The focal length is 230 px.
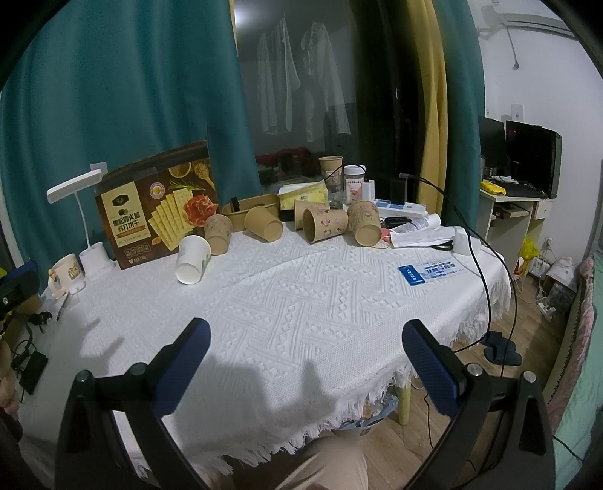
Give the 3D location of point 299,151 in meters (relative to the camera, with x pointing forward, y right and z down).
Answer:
(1.107, -0.030, -0.521)

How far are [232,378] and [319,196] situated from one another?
18.62 inches

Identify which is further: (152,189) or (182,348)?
(152,189)

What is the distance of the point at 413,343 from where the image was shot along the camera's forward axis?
9.5 centimetres

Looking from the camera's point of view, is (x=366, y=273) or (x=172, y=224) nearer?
(x=366, y=273)

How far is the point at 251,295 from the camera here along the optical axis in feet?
1.23

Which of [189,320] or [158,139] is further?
[158,139]

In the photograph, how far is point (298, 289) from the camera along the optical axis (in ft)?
1.23

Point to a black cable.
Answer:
[486, 286]

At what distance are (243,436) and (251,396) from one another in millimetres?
49

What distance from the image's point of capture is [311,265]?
1.419 ft

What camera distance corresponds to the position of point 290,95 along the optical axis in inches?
42.76

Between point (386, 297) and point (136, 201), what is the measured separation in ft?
1.94

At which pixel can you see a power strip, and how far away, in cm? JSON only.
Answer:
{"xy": [399, 206], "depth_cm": 56.8}

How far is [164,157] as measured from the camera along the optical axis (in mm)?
448

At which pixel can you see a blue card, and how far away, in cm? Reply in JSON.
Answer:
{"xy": [430, 271], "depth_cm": 36.3}

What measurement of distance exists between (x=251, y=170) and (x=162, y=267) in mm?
376

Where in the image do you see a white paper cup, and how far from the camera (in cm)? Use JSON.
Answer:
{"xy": [193, 259], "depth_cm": 40.5}

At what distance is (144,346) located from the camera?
0.900 feet

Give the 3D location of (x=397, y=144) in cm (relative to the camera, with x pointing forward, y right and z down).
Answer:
(98.8, 45.5, -53.5)

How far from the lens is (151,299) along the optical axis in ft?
1.25
